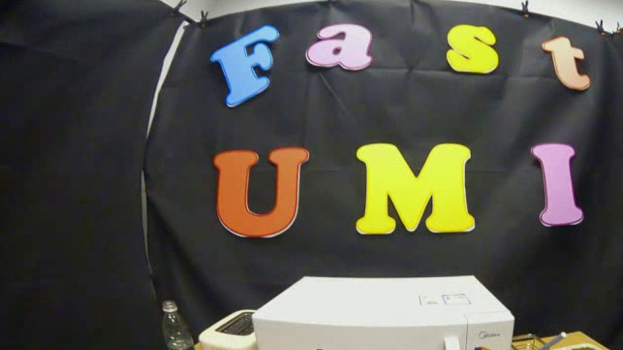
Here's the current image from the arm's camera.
(1) What's the depth of the surface at (590, 109) in this frame (cm)?
Solution: 69.0 centimetres
(2) Can you tell how far the surface at (361, 135) is from the camera (cm)?
Solution: 91.0 centimetres
(3) 190 centimetres: is the surface at (150, 295) farther than that from the camera?
Solution: No
